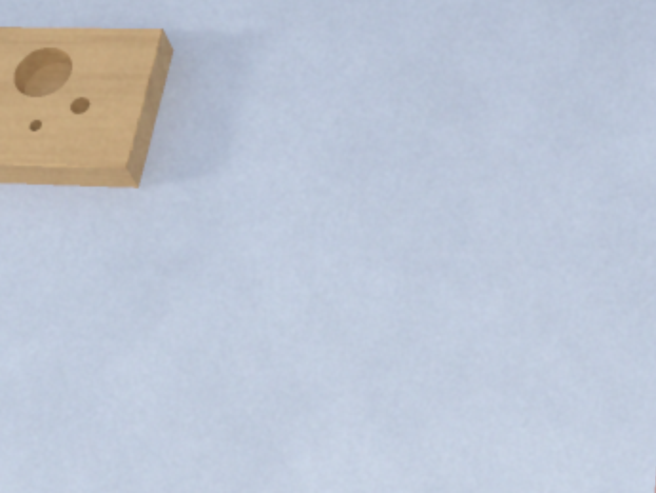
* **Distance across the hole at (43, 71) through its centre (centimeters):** 2.5 centimetres
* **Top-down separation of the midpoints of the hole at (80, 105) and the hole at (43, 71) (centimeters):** 2.7 centimetres
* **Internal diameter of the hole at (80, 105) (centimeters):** 0.8 centimetres
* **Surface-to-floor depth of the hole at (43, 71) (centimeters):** 1.1 centimetres
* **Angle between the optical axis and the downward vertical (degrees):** 30°
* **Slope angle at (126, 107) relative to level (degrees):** 0°
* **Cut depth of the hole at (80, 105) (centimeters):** 0.6 centimetres
